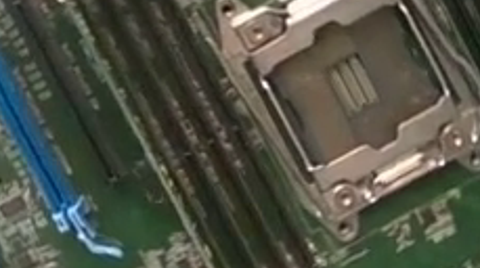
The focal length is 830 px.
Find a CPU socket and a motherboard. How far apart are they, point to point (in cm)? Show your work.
CPU socket: pixel (355, 76), depth ≈ 31.6 cm
Motherboard: pixel (252, 38), depth ≈ 30.9 cm
Difference across the image ≈ 4.3 cm
Depth difference = 31.6 - 30.9 = 0.7 cm
Total distance = √(difference across the image² + depth difference²) = √(4.3² + 0.7²) = 4.4 cm
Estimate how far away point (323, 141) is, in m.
0.313
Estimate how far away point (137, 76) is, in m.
0.315
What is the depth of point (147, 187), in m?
0.316
